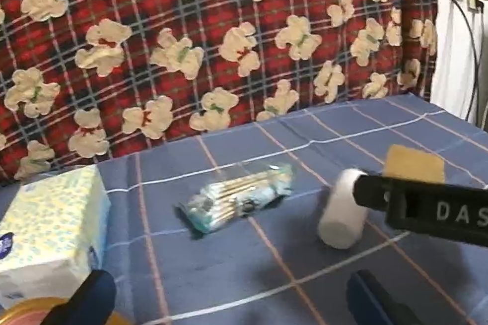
Suppose a straight sweep across the picture passes the roll and then the swab pack located at [239, 200]. Does it end on the left or right side?
left
Hauling the tissue pack located at [47, 234] over to the swab pack located at [239, 200], which side of the tissue pack located at [47, 234] is the leading side, right or left?
right
Viewed in portrait after a clockwise quarter-turn, does the roll lie toward the bottom or top?
bottom
Which half of the picture would contain the tissue pack located at [47, 234], right or left, after a flip that keeps the top and bottom edges where they are?
right
